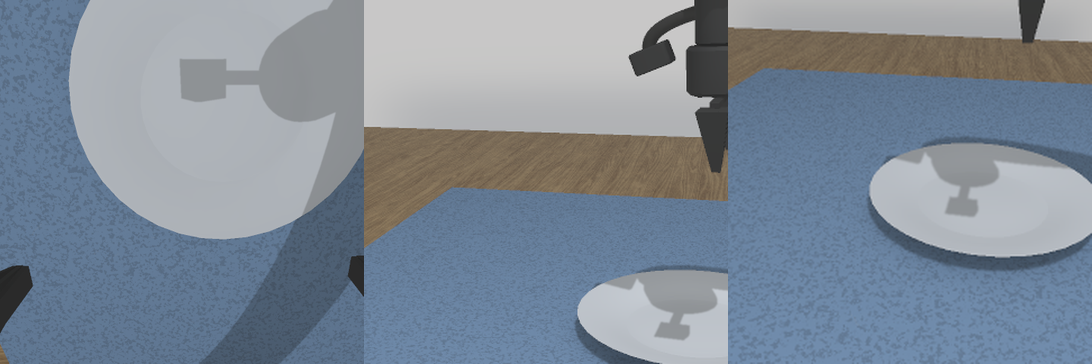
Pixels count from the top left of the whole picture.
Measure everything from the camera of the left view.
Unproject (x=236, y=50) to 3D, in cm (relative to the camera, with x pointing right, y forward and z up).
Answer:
(4.6, 26.3, 11.2)

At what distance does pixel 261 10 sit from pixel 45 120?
211mm

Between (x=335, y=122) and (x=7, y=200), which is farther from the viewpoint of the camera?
(x=7, y=200)

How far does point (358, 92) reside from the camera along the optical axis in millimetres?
259

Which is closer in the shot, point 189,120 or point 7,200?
point 189,120

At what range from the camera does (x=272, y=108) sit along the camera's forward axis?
28.0 cm

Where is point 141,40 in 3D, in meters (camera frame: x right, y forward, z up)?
(-0.033, 0.260, 0.116)

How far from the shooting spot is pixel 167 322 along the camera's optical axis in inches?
15.19

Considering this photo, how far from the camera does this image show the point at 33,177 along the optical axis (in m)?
0.319

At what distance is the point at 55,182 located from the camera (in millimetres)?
320

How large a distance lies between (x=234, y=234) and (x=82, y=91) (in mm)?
191

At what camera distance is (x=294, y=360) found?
40.6 centimetres

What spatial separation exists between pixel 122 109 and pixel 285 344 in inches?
13.75

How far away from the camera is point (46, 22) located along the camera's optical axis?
26.5cm

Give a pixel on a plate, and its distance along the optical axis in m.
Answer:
[224,106], 0.281 m

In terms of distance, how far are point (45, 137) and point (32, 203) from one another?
0.073m

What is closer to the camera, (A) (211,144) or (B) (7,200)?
(A) (211,144)

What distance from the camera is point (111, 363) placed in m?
0.416
